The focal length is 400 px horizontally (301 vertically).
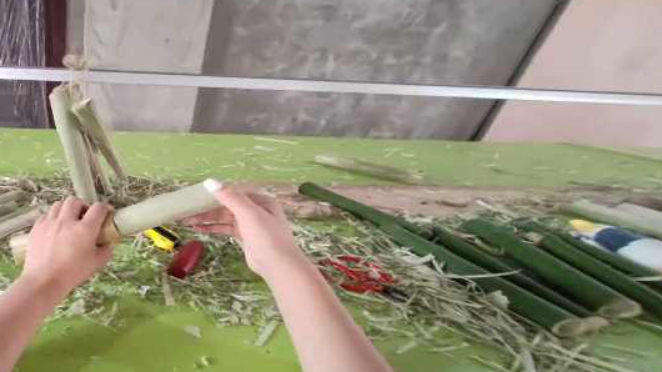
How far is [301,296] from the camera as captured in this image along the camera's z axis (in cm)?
34.1

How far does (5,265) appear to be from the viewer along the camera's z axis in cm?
35.3

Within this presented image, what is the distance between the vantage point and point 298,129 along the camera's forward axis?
300.5 cm

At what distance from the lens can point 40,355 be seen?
0.828 feet

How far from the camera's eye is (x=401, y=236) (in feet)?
2.31

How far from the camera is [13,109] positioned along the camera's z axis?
169.4 cm

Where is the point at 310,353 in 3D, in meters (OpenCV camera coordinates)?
(-0.010, 0.169, 0.325)

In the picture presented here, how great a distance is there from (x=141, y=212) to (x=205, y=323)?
156 mm

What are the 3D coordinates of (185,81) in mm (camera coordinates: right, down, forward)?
(-248, -268, 746)

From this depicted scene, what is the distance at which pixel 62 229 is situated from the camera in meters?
0.30

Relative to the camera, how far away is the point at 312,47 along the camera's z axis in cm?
261.4

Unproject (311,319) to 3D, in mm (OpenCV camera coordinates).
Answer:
(-11, 138, 335)

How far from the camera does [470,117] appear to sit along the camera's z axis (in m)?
3.73
